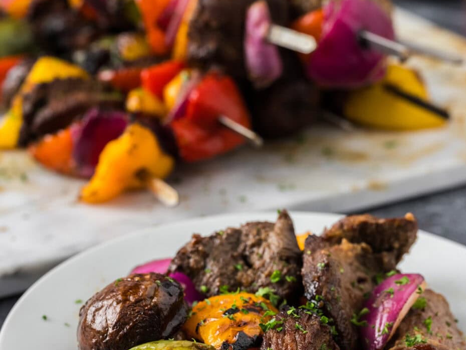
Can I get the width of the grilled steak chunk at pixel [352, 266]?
3.7 centimetres.
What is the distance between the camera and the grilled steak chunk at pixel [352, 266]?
70.2 centimetres.
